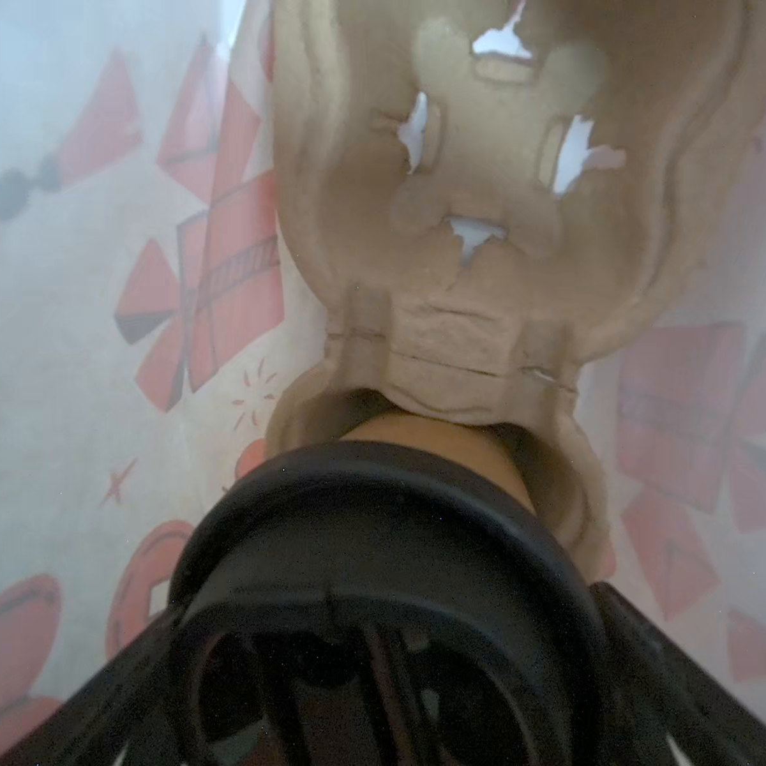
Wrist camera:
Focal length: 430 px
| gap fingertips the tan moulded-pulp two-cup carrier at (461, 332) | 6.3 cm. |
